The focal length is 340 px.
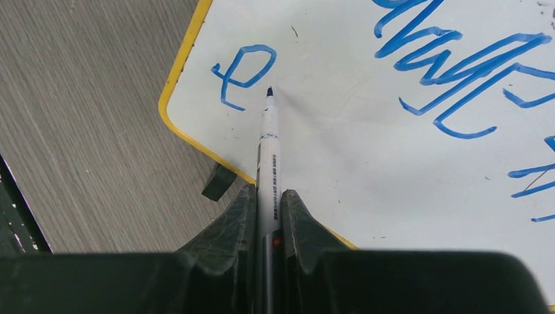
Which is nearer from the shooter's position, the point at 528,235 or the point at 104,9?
the point at 528,235

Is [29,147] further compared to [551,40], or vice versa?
[29,147]

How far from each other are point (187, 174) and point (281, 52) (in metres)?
0.135

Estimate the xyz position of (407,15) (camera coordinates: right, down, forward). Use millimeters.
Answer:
(51, -56, 133)

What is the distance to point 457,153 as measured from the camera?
0.558 ft

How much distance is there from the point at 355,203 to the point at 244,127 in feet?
0.292

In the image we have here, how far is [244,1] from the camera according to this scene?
0.151 metres

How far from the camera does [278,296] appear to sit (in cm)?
9.9

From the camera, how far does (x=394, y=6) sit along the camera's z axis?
132 millimetres

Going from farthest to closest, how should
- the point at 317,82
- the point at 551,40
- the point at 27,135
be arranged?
the point at 27,135, the point at 317,82, the point at 551,40

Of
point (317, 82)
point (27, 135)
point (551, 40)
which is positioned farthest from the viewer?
point (27, 135)

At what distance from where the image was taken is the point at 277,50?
0.163 metres

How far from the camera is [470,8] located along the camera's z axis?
4.86 inches

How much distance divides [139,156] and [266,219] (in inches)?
6.52

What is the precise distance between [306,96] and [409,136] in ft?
0.185

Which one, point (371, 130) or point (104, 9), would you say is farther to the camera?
point (104, 9)

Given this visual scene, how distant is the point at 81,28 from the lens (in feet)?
0.778

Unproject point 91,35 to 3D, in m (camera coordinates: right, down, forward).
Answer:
(-0.132, -0.086, 0.239)

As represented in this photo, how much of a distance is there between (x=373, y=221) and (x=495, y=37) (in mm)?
139

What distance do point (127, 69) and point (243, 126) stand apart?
10.6 cm

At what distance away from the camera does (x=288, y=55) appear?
0.535 feet

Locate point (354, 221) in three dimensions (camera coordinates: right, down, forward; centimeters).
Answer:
(5.5, 4.6, 24.1)

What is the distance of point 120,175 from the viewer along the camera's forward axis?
250 millimetres
